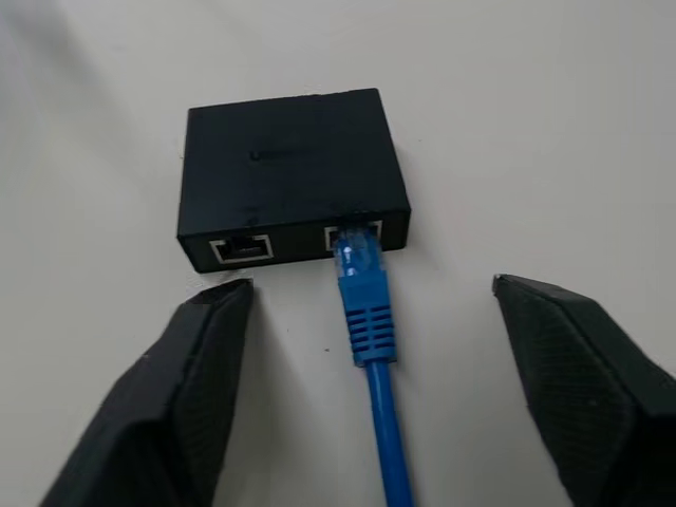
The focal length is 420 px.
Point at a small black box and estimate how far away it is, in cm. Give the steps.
Pixel: (280, 171)
Opposite edges: (182, 192), (399, 166)
Span in pixels = sqrt((399 - 182)^2 + (192 - 166)^2) = 219 px
Actual span ≈ 5.1 cm
Depth = focal length * actual span / span in pixels = 420 * 5.1 / 219 = 9.8 cm
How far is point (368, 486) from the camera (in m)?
0.08
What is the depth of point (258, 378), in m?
0.09
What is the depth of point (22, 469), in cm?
8.2
